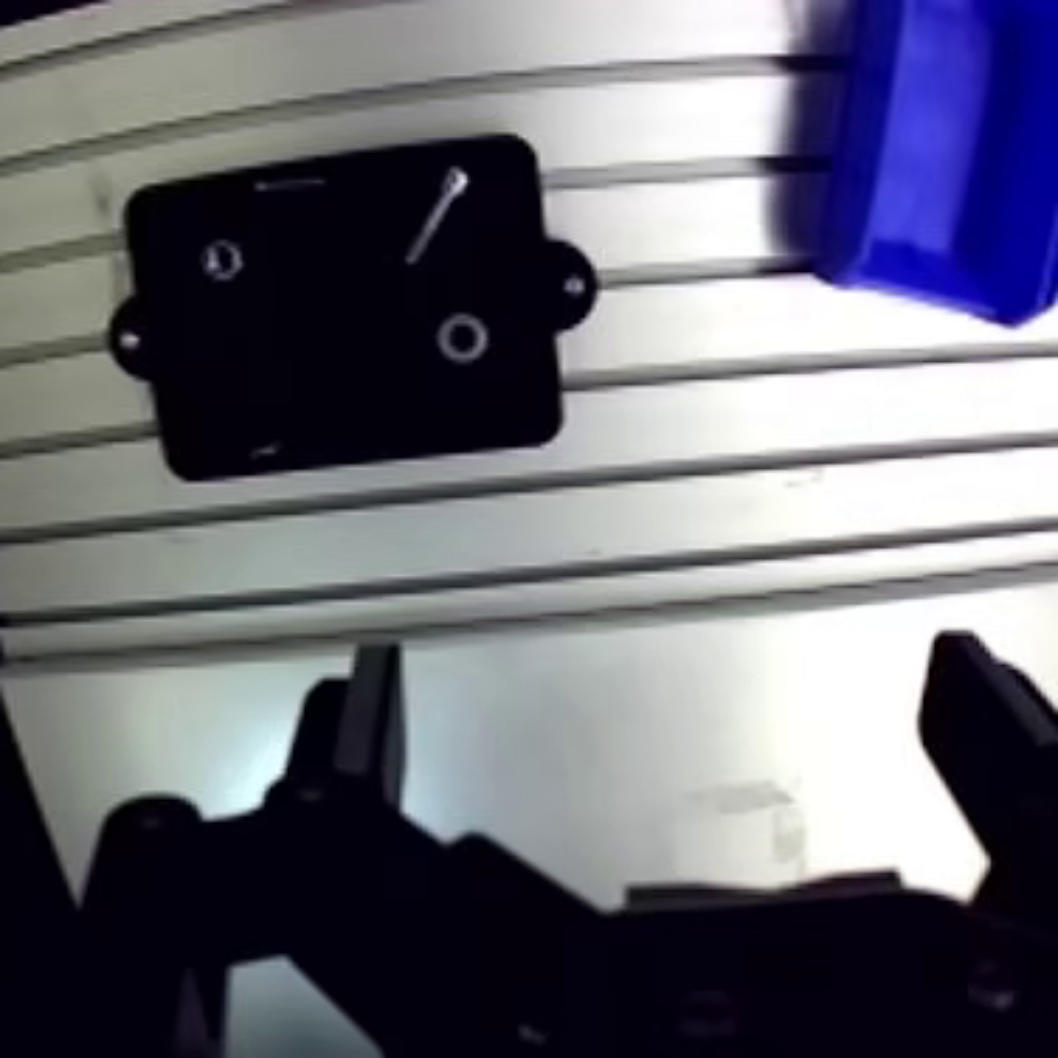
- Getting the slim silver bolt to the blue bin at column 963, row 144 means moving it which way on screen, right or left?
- Right
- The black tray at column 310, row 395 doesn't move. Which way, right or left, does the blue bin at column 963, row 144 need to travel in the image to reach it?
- Left
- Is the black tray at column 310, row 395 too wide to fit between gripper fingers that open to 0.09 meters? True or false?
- True
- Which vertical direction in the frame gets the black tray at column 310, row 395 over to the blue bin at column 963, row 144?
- Up
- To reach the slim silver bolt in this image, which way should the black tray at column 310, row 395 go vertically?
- Up
